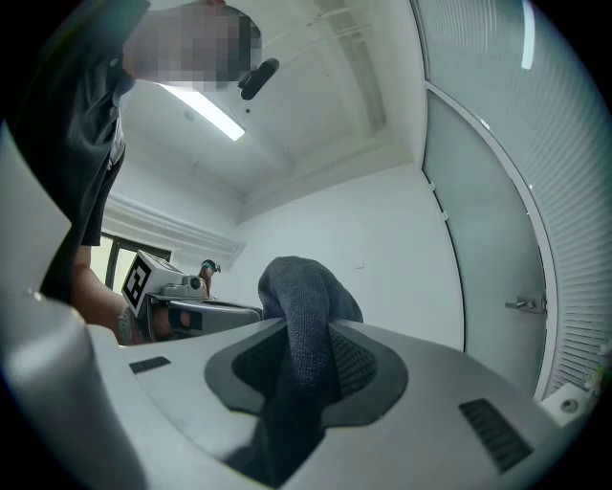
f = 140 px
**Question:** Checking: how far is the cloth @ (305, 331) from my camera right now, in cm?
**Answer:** 8.7cm

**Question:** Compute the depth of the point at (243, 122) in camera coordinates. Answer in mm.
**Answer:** 1635mm

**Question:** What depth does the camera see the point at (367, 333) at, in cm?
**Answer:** 7.2cm

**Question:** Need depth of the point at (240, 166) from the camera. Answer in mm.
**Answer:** 2324mm

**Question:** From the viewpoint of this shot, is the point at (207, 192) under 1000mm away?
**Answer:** No

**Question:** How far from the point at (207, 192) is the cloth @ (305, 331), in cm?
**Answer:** 303.4cm

